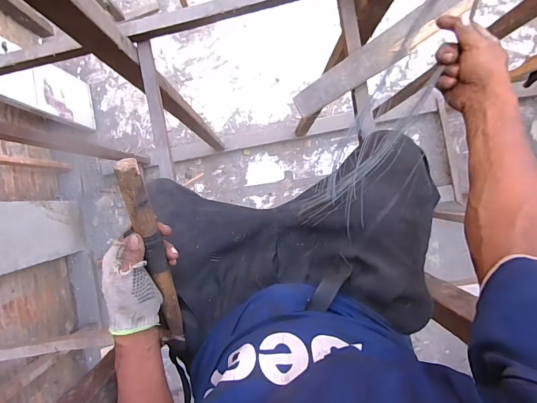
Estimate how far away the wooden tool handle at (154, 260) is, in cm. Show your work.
Edge pixels: (124, 158), (179, 342)
Actual span ≈ 26.5 cm
Span in the image = sqrt((179 - 124)^2 + (342 - 158)^2) = 192 px
Focal length ≈ 320 px
Depth = focal length * actual span / span in the image = 320 * 26.5 / 192 = 44.2 cm
